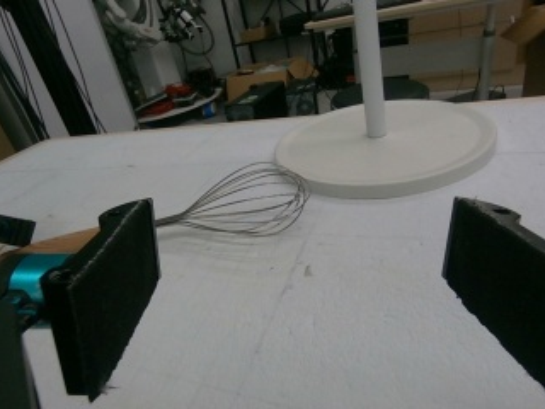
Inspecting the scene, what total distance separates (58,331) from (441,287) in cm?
19.1

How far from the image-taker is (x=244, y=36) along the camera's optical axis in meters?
3.128

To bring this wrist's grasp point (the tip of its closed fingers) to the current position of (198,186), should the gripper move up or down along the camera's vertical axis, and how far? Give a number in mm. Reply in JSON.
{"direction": "up", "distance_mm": 24}

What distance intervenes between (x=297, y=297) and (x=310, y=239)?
0.056m

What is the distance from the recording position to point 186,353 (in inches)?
7.77

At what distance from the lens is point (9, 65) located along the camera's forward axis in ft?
4.459

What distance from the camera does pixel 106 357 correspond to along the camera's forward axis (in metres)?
0.071

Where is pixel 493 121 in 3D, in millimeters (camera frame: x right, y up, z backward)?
(199, 75, -338)

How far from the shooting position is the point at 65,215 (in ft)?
1.260

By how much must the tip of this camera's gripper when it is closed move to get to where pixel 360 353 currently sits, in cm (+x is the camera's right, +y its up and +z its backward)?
(3.6, -6.5, -6.4)

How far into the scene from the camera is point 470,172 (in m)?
0.290

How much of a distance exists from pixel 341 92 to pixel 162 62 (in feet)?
7.335

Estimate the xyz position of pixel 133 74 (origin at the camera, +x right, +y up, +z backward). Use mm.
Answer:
(-1164, 1092, -3056)

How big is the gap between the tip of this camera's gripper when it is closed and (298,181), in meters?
0.217

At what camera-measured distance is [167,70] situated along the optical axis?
3131 millimetres

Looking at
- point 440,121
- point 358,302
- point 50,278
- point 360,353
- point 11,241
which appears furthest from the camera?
point 440,121

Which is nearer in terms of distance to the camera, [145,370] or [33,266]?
[33,266]

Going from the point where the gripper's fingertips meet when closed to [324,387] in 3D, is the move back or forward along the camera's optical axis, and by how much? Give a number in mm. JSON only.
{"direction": "forward", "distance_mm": 54}

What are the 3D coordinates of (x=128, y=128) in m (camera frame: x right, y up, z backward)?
(-1.053, 0.555, -2.673)

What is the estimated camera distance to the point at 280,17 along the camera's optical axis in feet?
10.408

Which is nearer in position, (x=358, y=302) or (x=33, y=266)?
(x=33, y=266)

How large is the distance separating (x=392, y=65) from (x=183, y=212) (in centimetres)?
185.1

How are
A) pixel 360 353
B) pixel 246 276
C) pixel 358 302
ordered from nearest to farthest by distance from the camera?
pixel 360 353 < pixel 358 302 < pixel 246 276

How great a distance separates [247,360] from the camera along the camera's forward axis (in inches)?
7.33

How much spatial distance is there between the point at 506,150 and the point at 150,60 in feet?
10.310

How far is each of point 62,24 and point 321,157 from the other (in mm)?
2324
